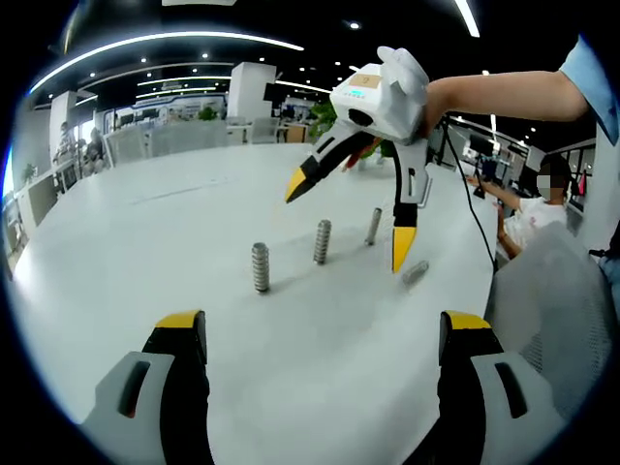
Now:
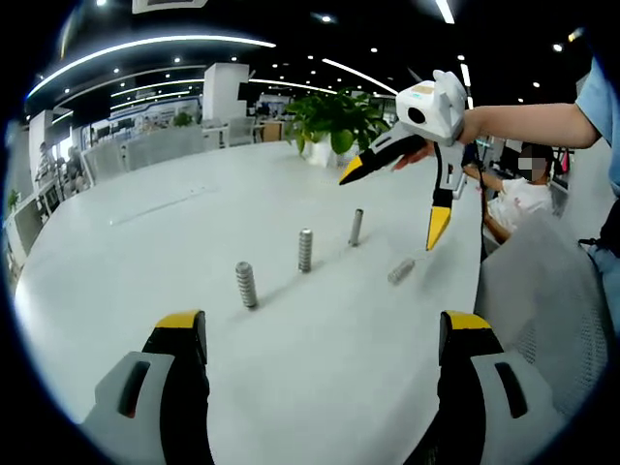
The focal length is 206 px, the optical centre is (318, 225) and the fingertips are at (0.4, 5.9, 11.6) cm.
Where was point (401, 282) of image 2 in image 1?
[414, 284]
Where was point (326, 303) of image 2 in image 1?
[338, 295]
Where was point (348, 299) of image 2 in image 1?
[359, 294]
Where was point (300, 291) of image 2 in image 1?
[314, 282]
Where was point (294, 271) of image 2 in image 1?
[308, 262]
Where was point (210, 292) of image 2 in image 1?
[220, 277]
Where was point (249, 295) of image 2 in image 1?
[262, 278]
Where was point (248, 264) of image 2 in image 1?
[265, 247]
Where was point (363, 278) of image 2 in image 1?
[376, 276]
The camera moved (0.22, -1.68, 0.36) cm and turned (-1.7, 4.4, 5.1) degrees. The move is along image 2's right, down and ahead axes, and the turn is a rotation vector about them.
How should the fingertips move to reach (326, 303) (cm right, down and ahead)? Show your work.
Same point in image 1: (338, 295)
Lens distortion: too large to triangulate
Depth ≈ 21.1 cm
Right of the camera ≈ 0.9 cm
Down from the camera ≈ 8.4 cm
From the fingertips = (right, down, depth) − fingertips = (0.9, 8.4, 21.1) − (0.4, 5.9, 11.6) = (0.5, 2.5, 9.5) cm
Between the fingers? no
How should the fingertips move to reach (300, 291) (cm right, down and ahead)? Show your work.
Same point in image 1: (314, 282)
Lens distortion: too large to triangulate
Depth ≈ 22.3 cm
Right of the camera ≈ -2.0 cm
Down from the camera ≈ 7.4 cm
From the fingertips = (right, down, depth) − fingertips = (-2.0, 7.4, 22.3) − (0.4, 5.9, 11.6) = (-2.4, 1.5, 10.7) cm
Between the fingers? no
